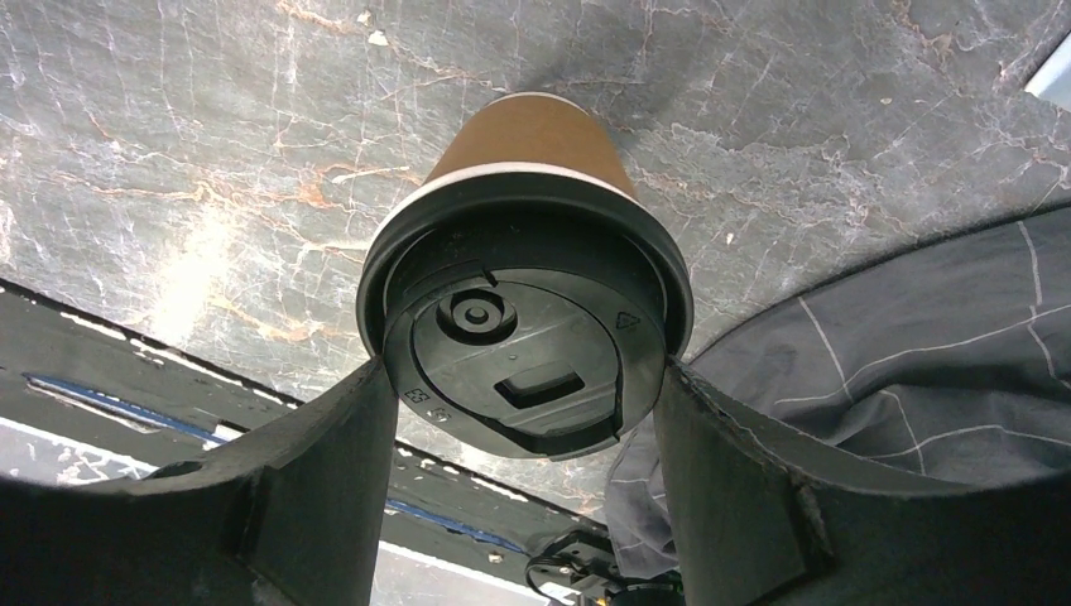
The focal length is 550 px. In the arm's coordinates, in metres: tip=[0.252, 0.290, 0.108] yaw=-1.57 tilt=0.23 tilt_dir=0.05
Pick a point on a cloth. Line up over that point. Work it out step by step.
Cloth: pixel (904, 362)
Spot straight below the gripper: (527, 366)
Offset right in the picture: about 0.193 m
Offset up in the picture: about -0.090 m
Picture right, in the arm's axes = (cos(yaw), sin(yaw)) = (cos(-1.57), sin(-1.57)) = (0.001, -1.000)
Picture up, in the arm's axes = (-sin(yaw), cos(yaw)) = (1.000, 0.001)
Move = offset right * picture right + offset up * picture up = 0.193 * (0.001, -1.000) + (-0.090) * (1.000, 0.001) = (-0.090, -0.193) m
Target = tip + move = (0.252, 0.290) + (-0.090, -0.193) = (0.162, 0.097) m
Length of the move = sqrt((-0.090)^2 + (-0.193)^2) = 0.213 m
Lined up before the move (within 0.02 m)? 0.213 >= 0.02, so no
